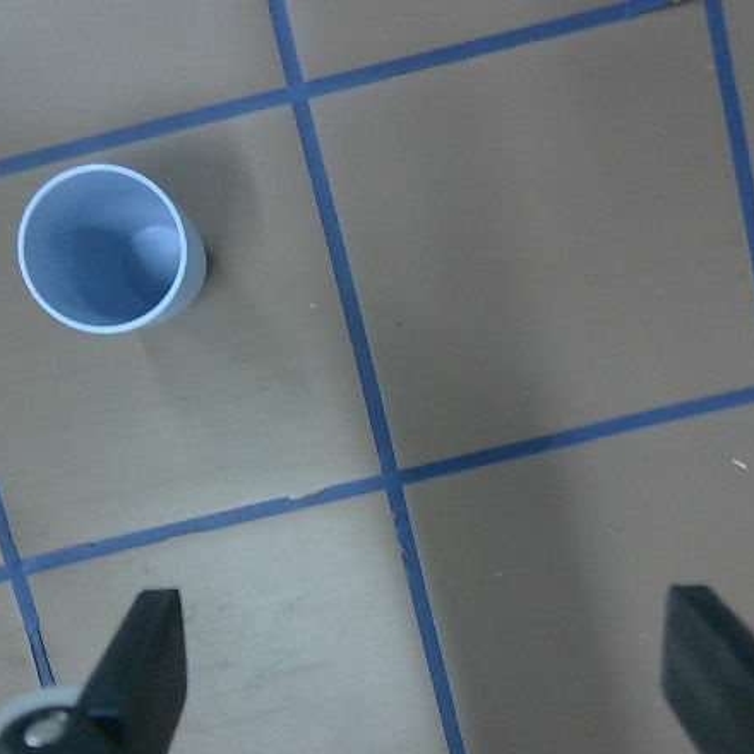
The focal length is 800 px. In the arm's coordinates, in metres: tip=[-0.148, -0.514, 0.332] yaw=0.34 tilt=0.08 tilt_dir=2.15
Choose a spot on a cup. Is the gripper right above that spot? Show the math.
Cup: at (113, 257)
Where the gripper would land: (407, 401)
Gap right in the image ~ -0.172 m
Gap up in the image ~ 0.089 m
Image right, in the arm's axes = (cos(yaw), sin(yaw)) = (cos(0.34), sin(0.34)) = (0.943, 0.333)
Image up, in the arm's axes = (-sin(yaw), cos(yaw)) = (-0.333, 0.943)
Move = gap right * image right + gap up * image up = -0.172 * (0.943, 0.333) + 0.089 * (-0.333, 0.943) = (-0.192, 0.027) m
New position = tip + move = (-0.148, -0.514) + (-0.192, 0.027) = (-0.340, -0.487) m
Length of the move = sqrt((-0.192)**2 + 0.027**2) = 0.194 m
Lined up (within 0.02 m)? 0.194 >= 0.02, so no
